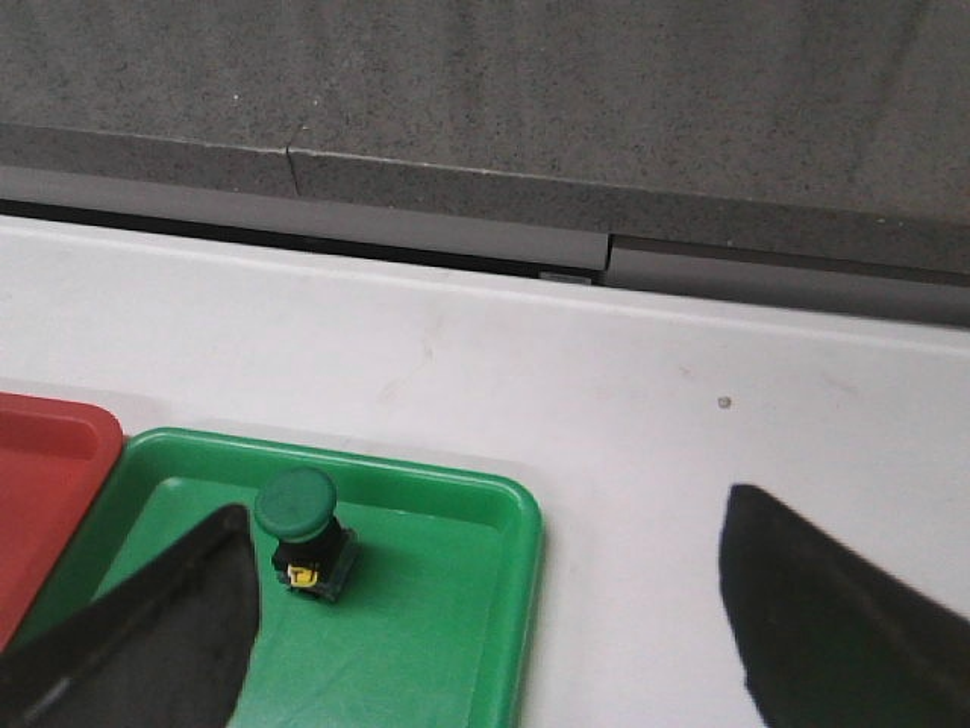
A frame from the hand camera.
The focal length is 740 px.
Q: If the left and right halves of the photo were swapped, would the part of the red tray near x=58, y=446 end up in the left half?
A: no
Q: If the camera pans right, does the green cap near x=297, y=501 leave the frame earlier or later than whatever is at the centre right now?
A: earlier
